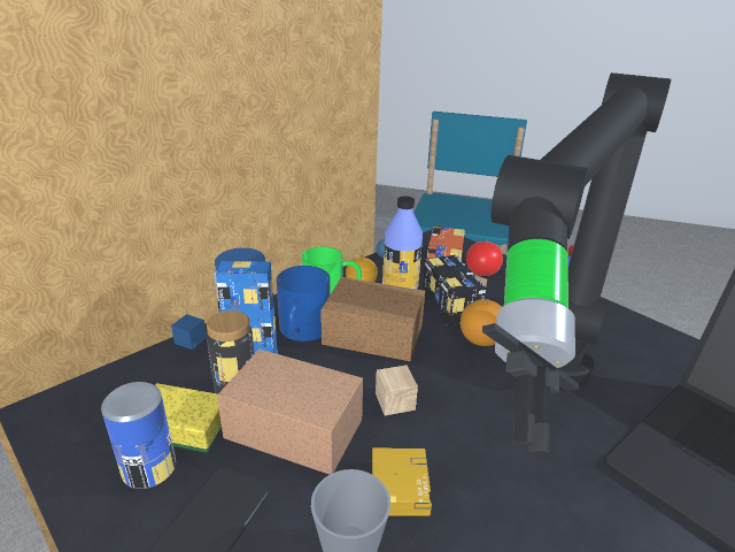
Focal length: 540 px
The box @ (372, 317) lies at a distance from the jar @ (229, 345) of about 24.1 centimetres.
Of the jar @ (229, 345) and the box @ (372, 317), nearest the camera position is the jar.
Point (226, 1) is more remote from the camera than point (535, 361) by 57.9 centimetres.
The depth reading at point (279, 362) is 76.3 centimetres.
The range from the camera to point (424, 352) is 91.8 centimetres.
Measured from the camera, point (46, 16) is 84.0 centimetres away.
